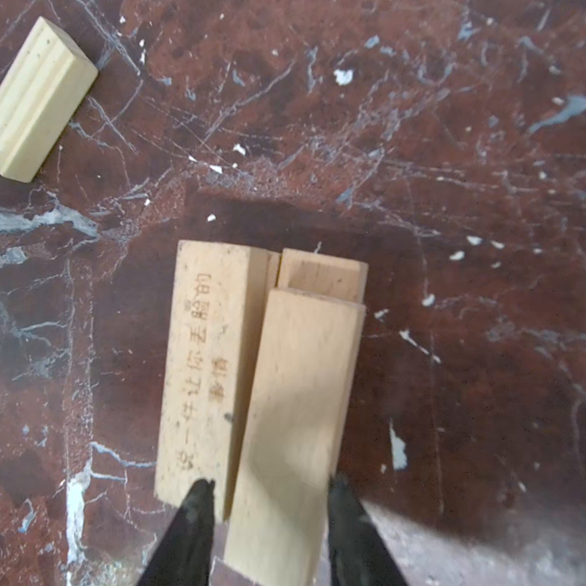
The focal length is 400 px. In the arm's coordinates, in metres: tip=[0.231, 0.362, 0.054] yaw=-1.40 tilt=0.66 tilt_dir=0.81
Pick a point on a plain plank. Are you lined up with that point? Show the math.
Plain plank: at (289, 435)
Where the gripper would land if lowered straight down: (281, 475)
Offset right in the image ≈ 0.003 m
Offset up in the image ≈ 0.010 m
Image right, in the arm's axes = (cos(yaw), sin(yaw)) = (cos(-1.40), sin(-1.40)) = (0.170, -0.985)
Image up, in the arm's axes = (-sin(yaw), cos(yaw)) = (0.985, 0.170)
Move = offset right × image right + offset up × image up = 0.003 × (0.170, -0.985) + 0.010 × (0.985, 0.170) = (0.010, -0.001) m
New position = tip + move = (0.231, 0.362) + (0.010, -0.001) = (0.241, 0.361) m
Length of the move = √(0.010² + (-0.001)²) = 0.010 m
Lined up (within 0.02 m)? 0.010 < 0.02, so yes
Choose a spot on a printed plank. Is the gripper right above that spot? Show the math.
Printed plank: at (204, 368)
Where the gripper would land if lowered straight down: (281, 475)
Offset right in the image ≈ -0.024 m
Offset up in the image ≈ 0.024 m
Image right, in the arm's axes = (cos(yaw), sin(yaw)) = (cos(-1.40), sin(-1.40)) = (0.170, -0.985)
Image up, in the arm's axes = (-sin(yaw), cos(yaw)) = (0.985, 0.170)
Move = offset right × image right + offset up × image up = -0.024 × (0.170, -0.985) + 0.024 × (0.985, 0.170) = (0.020, 0.028) m
New position = tip + move = (0.231, 0.362) + (0.020, 0.028) = (0.251, 0.390) m
Length of the move = √(0.020² + 0.028²) = 0.034 m
Lined up (within 0.02 m)? 0.034 ≥ 0.02, so no
